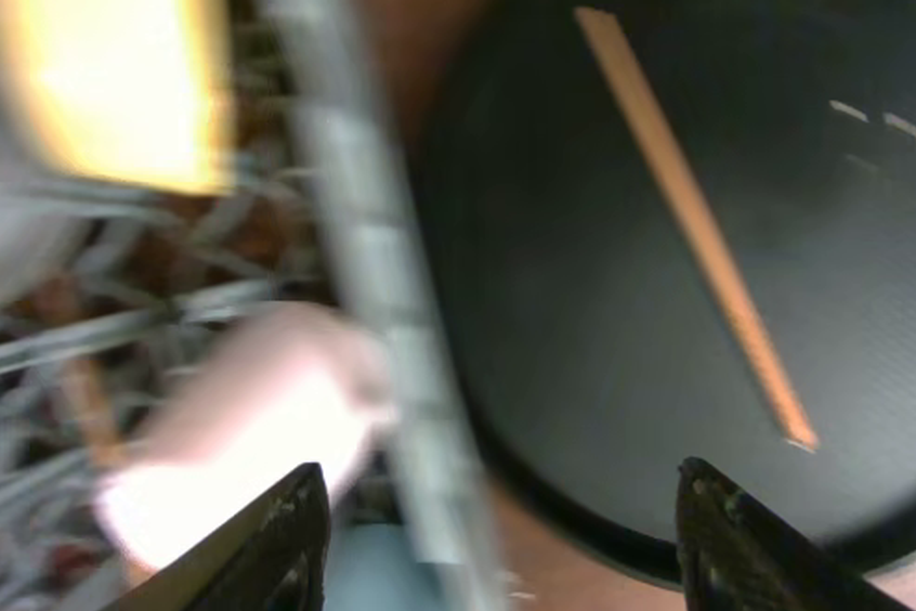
Which direction, left or right, in the camera's frame, would you tell someone to slide the gripper so it sits level with the wooden chopstick @ x=692, y=223 side to side?
Right
If the pale pink cup @ x=248, y=429 were turned to face away from the wooden chopstick @ x=692, y=223, which way would it face in the image, right or left?
Left
Does a band rising from the image's bottom edge touch the wooden chopstick @ x=692, y=223 before it touches the pale pink cup @ x=248, y=429?
No
If objects were handed over in order from the top of the image to the bottom, which of the wooden chopstick @ x=692, y=223 or the pale pink cup @ x=248, y=429 would be handed over last?
The pale pink cup
Judging sizes from this photo as if everything were the same distance away, would you underestimate or overestimate the size of the pale pink cup @ x=248, y=429 relative to the wooden chopstick @ x=692, y=223?
Overestimate
A rangefinder aimed at the pale pink cup @ x=248, y=429 accidentally measured the wooden chopstick @ x=692, y=223 instead. Is the resulting reading for the pale pink cup @ x=248, y=429 too high or too low?
Too high
